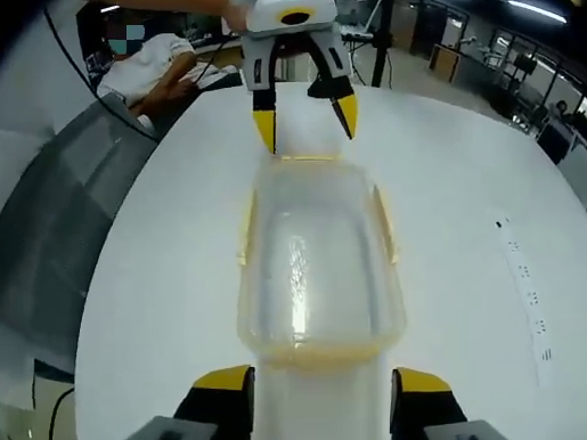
<question>i need the depth for point x=195, y=237
[cm] Round it. Just the number.</question>
<answer>27</answer>
<question>i need the depth for point x=202, y=360
[cm] Round it. Just the number.</question>
<answer>18</answer>
<question>i need the depth for point x=145, y=390
[cm] Round it. Just the number.</question>
<answer>16</answer>
<question>i need the depth for point x=115, y=312
[cm] Round it. Just the number.</question>
<answer>21</answer>
<question>i need the depth for point x=470, y=404
[cm] Round it. Just the number.</question>
<answer>13</answer>
<question>i need the depth for point x=139, y=189
[cm] Round it. Just the number.</question>
<answer>33</answer>
<question>Is point x=504, y=117 less than 500 centimeters away from where the picture was taken? Write 1 for yes and 0 for no.</question>
<answer>1</answer>
<question>need distance point x=470, y=404 to point x=504, y=117
[cm] Round it. Just the number.</question>
<answer>468</answer>
